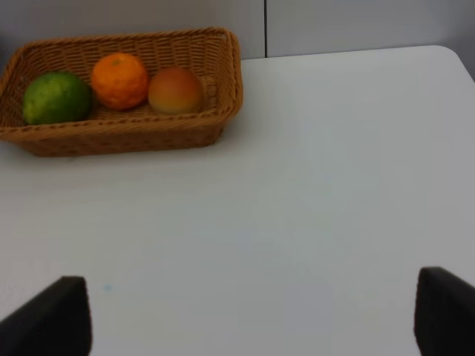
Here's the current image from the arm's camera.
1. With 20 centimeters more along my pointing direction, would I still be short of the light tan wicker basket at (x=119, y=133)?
Yes
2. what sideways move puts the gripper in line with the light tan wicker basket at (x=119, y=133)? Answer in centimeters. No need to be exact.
left by 13
